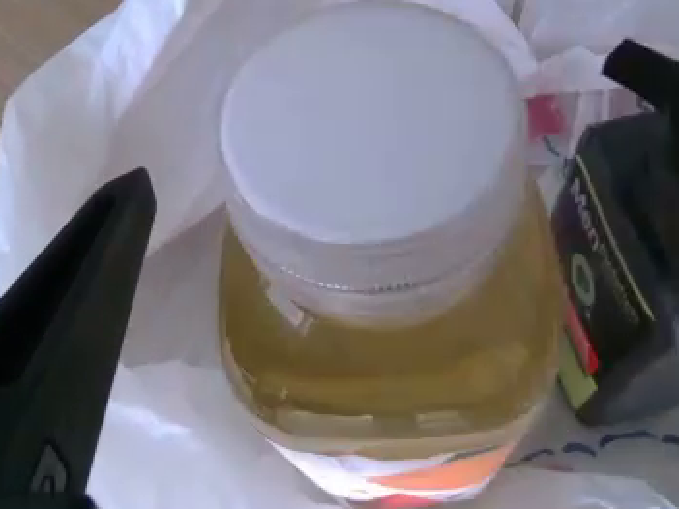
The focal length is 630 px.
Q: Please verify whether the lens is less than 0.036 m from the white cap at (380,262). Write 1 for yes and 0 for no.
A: 0
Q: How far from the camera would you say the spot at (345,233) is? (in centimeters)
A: 8.1 cm.
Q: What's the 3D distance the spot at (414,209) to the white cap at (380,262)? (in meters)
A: 0.008 m.
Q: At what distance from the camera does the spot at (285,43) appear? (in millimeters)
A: 95 mm.
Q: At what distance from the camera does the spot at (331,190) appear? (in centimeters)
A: 8.4 cm.
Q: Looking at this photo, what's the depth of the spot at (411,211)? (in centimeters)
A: 8.2 cm.
